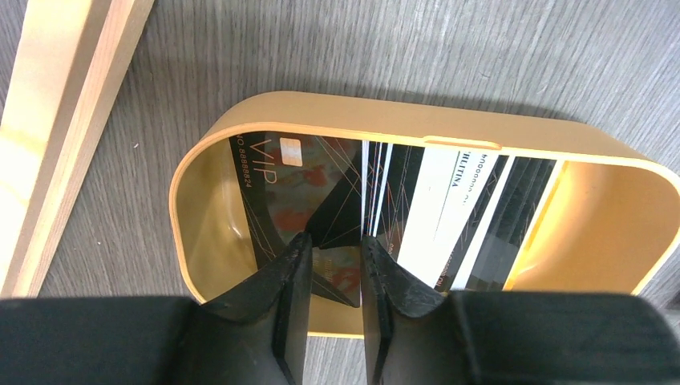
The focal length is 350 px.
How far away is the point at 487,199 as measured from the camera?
14.3 centimetres

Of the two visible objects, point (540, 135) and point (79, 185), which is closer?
point (540, 135)

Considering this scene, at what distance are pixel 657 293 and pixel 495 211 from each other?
152 mm

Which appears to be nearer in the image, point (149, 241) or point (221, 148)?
point (221, 148)

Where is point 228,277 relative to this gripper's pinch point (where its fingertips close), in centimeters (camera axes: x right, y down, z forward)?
(-5.0, 2.1, 1.3)

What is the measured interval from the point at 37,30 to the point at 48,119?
0.083 ft

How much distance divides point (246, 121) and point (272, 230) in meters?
0.06

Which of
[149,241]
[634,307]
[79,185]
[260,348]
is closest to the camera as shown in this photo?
[634,307]

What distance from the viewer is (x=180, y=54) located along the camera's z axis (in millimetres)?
132

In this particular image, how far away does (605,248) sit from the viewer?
0.16 metres

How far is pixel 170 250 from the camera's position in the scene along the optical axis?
7.41 inches

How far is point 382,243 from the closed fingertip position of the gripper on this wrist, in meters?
0.02

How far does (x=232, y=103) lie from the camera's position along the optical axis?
143 millimetres

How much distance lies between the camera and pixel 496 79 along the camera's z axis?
0.14m

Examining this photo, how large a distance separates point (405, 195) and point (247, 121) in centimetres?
6.9

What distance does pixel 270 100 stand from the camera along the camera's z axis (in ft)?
0.40

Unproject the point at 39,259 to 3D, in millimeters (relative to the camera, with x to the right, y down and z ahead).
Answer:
(-143, 31, 164)

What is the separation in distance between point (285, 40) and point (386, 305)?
0.10m

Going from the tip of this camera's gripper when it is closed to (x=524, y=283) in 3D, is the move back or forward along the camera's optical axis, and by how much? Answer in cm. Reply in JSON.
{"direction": "forward", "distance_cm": 3.6}

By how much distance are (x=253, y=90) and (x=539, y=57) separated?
113mm

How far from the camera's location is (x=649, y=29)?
0.421 feet

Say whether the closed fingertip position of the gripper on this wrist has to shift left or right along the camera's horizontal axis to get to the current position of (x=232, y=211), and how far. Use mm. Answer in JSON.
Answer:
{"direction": "left", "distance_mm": 49}

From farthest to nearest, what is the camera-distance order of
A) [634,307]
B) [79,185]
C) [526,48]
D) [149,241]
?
1. [149,241]
2. [79,185]
3. [526,48]
4. [634,307]

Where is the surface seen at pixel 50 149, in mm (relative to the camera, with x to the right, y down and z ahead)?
(-92, -14, 109)

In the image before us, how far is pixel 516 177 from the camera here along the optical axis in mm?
137

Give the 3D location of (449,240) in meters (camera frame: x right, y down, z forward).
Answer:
(0.049, 0.020, 0.155)
